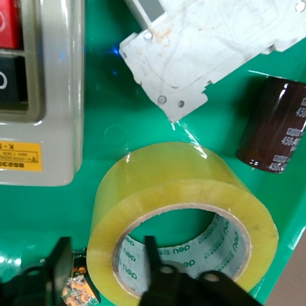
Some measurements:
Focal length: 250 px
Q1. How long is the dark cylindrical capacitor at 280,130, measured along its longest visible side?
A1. 2.0 in

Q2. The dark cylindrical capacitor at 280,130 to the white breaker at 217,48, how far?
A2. 2.4 in

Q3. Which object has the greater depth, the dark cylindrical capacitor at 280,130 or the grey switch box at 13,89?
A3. the dark cylindrical capacitor

